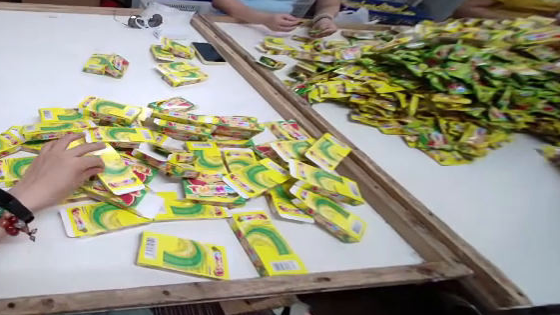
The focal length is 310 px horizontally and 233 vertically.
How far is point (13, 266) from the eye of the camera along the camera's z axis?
0.289 meters

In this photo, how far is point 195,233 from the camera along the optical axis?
0.457 metres

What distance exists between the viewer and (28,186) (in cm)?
27.1

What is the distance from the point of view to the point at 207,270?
41.9cm

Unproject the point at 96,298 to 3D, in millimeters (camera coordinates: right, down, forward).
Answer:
(-177, 207, 308)

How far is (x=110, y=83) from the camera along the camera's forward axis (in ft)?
2.152

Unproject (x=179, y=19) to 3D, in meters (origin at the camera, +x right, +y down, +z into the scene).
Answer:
(-0.295, -0.630, 1.055)

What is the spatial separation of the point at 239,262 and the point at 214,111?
431mm

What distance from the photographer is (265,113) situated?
814 mm

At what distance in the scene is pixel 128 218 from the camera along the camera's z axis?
0.410 meters

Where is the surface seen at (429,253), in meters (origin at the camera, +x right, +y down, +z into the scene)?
(0.184, 0.181, 0.651)

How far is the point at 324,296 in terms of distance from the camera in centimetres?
122.2

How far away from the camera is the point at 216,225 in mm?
489
